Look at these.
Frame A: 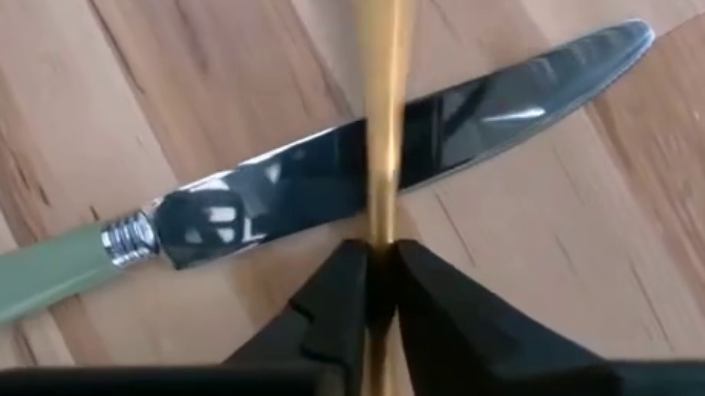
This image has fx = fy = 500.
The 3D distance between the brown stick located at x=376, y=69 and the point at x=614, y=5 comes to 5.1 cm.
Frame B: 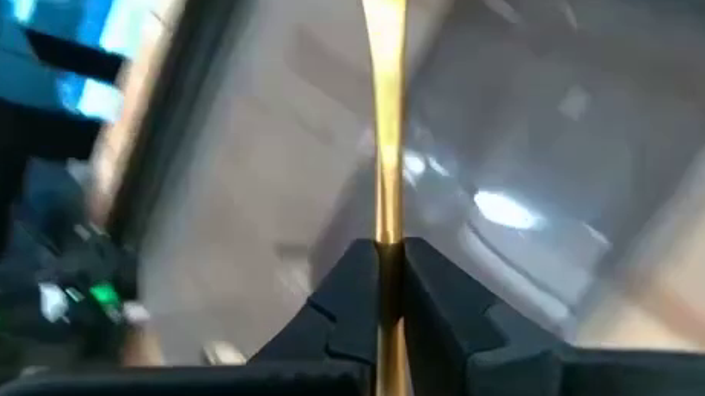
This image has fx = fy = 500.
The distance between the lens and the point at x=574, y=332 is 15.9 cm.
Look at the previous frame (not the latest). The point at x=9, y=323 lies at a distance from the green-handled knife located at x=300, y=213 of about 7.7 cm.
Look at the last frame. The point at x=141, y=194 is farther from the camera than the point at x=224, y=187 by 5.6 cm.
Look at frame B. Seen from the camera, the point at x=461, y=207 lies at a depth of 19.2 cm.
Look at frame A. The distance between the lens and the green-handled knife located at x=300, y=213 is 10.8 cm.
